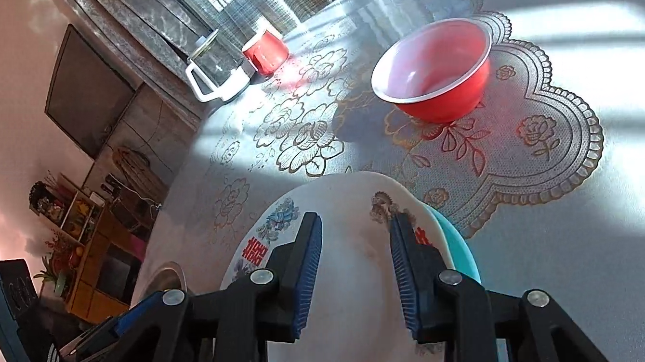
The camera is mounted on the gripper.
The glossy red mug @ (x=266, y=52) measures 9 cm across.
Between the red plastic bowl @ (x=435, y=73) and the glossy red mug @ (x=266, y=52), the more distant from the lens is the glossy red mug.
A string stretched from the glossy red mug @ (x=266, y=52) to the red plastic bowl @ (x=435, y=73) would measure 44 cm.
